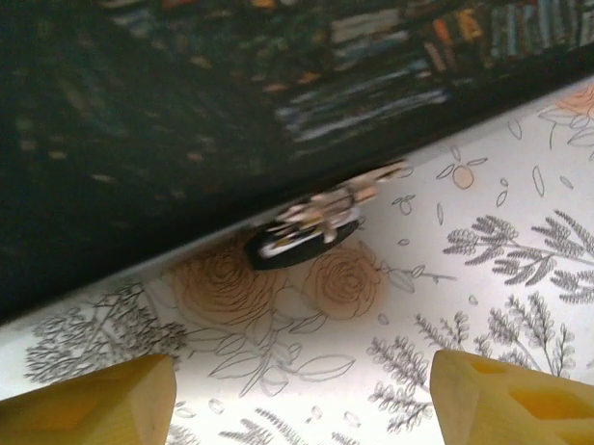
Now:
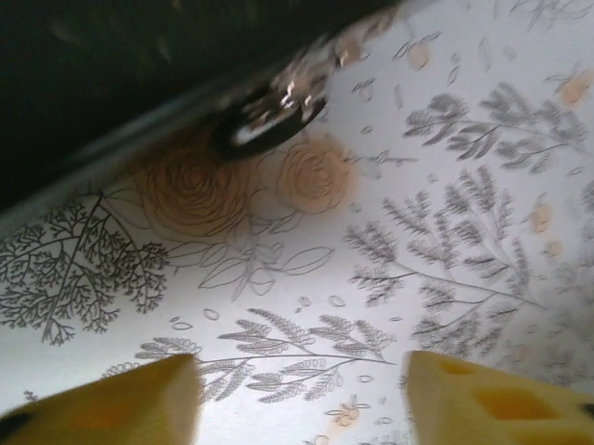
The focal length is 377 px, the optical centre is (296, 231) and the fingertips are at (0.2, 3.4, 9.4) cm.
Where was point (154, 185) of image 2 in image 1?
[188, 269]
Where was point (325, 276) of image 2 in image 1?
[342, 388]
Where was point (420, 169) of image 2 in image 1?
[460, 288]
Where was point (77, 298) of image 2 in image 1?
[96, 364]
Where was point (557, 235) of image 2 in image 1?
out of view
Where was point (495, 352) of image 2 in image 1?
out of view
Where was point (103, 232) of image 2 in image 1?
[134, 305]
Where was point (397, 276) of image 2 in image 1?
[424, 403]
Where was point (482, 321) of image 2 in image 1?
out of view
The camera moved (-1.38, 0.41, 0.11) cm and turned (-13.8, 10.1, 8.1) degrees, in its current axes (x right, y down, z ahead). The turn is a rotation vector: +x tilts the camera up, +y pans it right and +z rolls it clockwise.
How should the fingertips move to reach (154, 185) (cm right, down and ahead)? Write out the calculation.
In image 1: (188, 269)
Lens distortion: small
Corrected for the turn = (188, 269) rotated by (13.8, -10.1, -8.1) degrees = (112, 198)
Disparity in x = 112 - 154 = -42 px
Pixels from centre = 112 - 296 = -184 px
Depth = (focal length × move right - pixels from centre × move ahead) / disparity = (377 × (-1.38) - (-184) × 0.11) / (-42) = (-520.26 - (-20.24)) / (-42) = -500.02 / (-42) = 11.9 cm
Right of the camera = (x - centre x) × depth / focal length = (154 - 296) × 11.9 / 377 = -4.5 cm
Down from the camera = (y - centre y) × depth / focal length = (185 - 231) × 11.9 / 377 = -1.5 cm
From the fingertips = (right, down, depth) - fingertips = (-4.5, -1.5, 11.9) - (0.2, 3.4, 9.4) = (-4.7, -4.9, 2.5) cm
Would closing now pinch that exact spot? no
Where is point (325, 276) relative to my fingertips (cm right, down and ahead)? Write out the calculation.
In image 1: (342, 388)
Lens distortion: small
Corrected for the turn = (342, 388) rotated by (13.8, -10.1, -8.1) degrees = (288, 286)
Disparity in x = 288 - 325 = -37 px
Pixels from centre = 288 - 296 = -8 px
Depth = (focal length × move right - pixels from centre × move ahead) / disparity = (377 × (-1.38) - (-8) × 0.11) / (-37) = (-520.26 - (-0.88)) / (-37) = -519.38 / (-37) = 14.0 cm
Right of the camera = (x - centre x) × depth / focal length = (325 - 296) × 14.0 / 377 = 1.1 cm
Down from the camera = (y - centre y) × depth / focal length = (276 - 231) × 14.0 / 377 = 1.7 cm
From the fingertips = (right, down, depth) - fingertips = (1.1, 1.7, 14.0) - (0.2, 3.4, 9.4) = (0.9, -1.7, 4.6) cm
Would closing now pinch that exact spot? no
